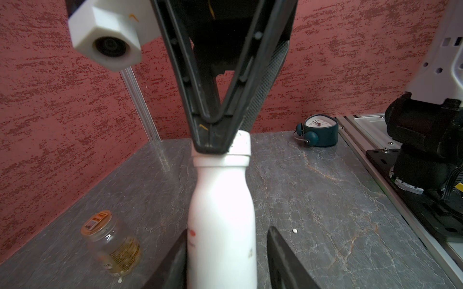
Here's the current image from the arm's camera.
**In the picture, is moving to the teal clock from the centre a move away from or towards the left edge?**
away from

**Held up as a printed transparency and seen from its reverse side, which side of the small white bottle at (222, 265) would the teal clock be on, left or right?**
left

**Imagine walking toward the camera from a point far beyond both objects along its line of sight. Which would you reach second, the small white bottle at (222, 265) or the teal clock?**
the small white bottle

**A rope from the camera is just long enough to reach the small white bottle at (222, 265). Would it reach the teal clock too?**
no

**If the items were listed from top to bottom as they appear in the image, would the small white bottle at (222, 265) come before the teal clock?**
no

